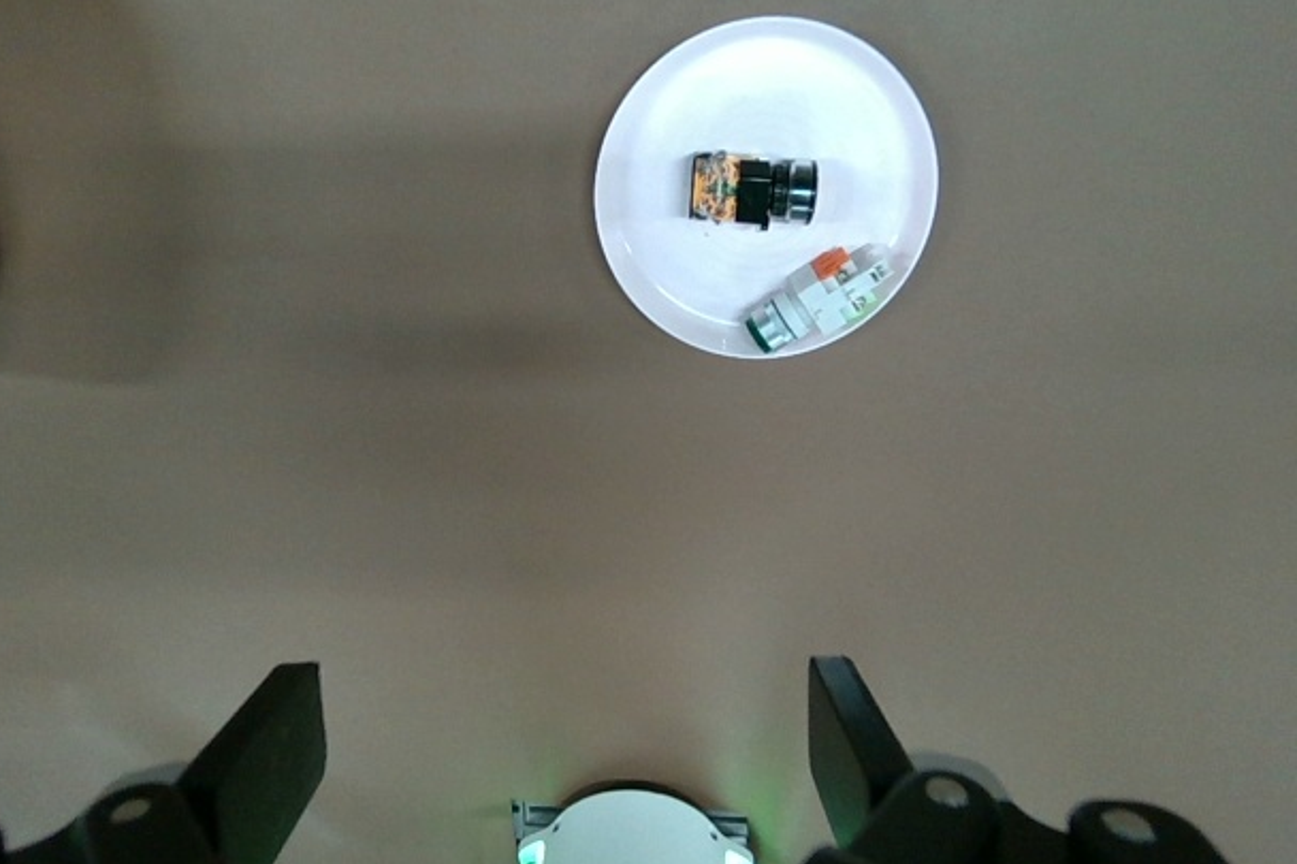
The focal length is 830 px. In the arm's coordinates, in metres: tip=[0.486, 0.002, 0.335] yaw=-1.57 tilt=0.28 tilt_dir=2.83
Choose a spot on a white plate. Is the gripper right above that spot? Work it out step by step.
White plate: at (773, 84)
Where the gripper would land: (644, 260)
Offset right in the image ≈ 0.069 m
Offset up in the image ≈ 0.096 m
Image right, in the arm's axes = (cos(yaw), sin(yaw)) = (cos(-1.57), sin(-1.57)) = (0.001, -1.000)
Image up, in the arm's axes = (-sin(yaw), cos(yaw)) = (1.000, 0.001)
Move = offset right × image right + offset up × image up = 0.069 × (0.001, -1.000) + 0.096 × (1.000, 0.001) = (0.096, -0.069) m
Goal = tip + move = (0.486, 0.002) + (0.096, -0.069) = (0.582, -0.067) m
Distance to move = √(0.096² + (-0.069)²) = 0.118 m
Lined up (within 0.02 m)? 0.118 ≥ 0.02, so no
